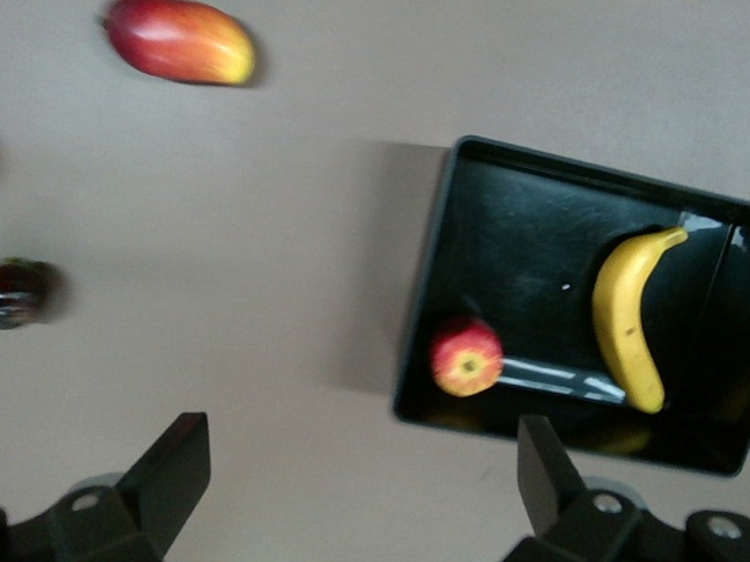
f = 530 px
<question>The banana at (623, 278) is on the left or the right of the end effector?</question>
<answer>right</answer>
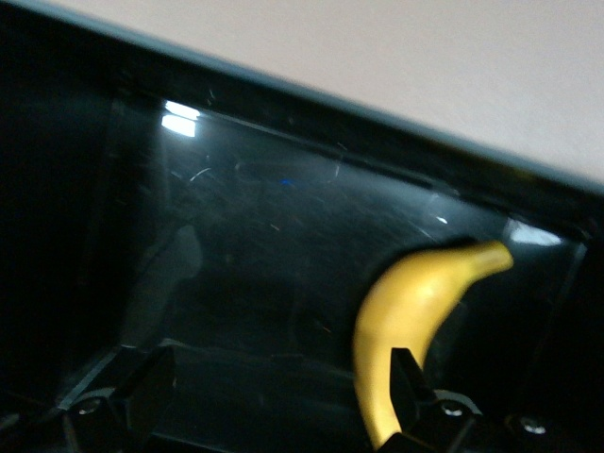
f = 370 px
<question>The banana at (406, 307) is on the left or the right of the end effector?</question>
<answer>right</answer>
